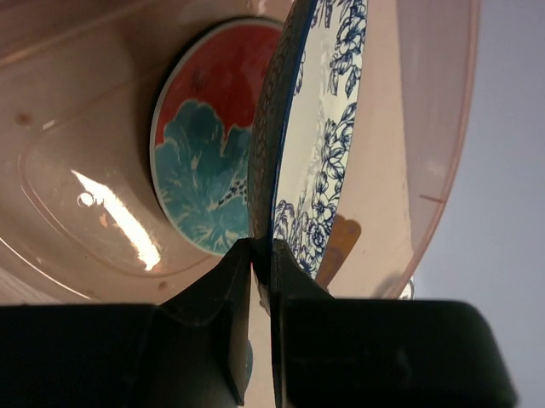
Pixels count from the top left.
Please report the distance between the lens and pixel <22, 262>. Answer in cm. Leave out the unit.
23.4
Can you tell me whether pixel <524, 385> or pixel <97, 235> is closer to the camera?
pixel <97, 235>
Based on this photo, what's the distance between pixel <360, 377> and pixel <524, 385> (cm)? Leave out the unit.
105.0
